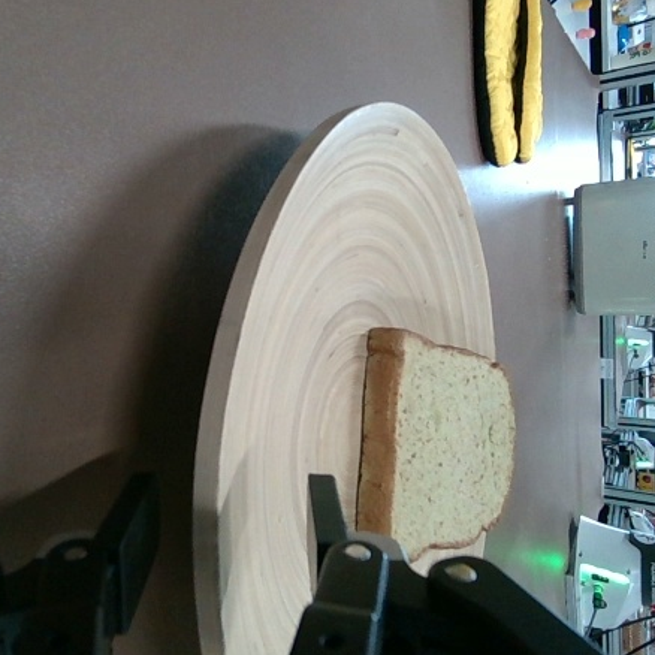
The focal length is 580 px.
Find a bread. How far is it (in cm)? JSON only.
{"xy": [437, 450], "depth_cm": 31.0}
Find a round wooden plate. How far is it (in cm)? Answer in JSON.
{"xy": [364, 238], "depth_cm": 27.3}
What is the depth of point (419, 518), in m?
0.295
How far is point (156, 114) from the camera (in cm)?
19.5
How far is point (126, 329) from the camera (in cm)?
18.3
